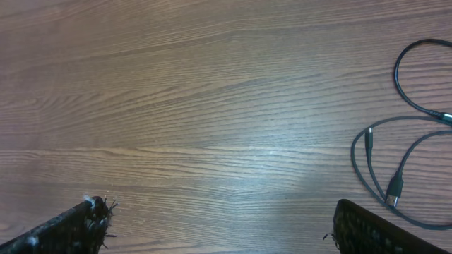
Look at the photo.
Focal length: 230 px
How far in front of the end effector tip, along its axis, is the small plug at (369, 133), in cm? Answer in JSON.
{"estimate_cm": 23.4}
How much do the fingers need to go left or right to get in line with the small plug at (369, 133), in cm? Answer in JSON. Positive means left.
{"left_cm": -21.5}
